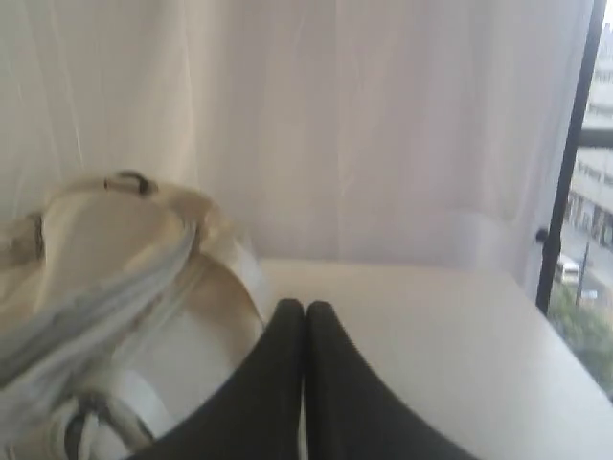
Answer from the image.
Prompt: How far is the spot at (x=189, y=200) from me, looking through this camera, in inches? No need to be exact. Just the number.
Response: 21

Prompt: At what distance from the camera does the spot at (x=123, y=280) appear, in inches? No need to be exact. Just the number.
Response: 12

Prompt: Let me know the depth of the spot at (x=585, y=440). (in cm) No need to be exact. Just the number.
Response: 41

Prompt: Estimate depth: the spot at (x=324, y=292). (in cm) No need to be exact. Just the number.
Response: 66

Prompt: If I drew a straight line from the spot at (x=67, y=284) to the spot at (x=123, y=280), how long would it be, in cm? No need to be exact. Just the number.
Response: 16

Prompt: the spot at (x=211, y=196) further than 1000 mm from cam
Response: no

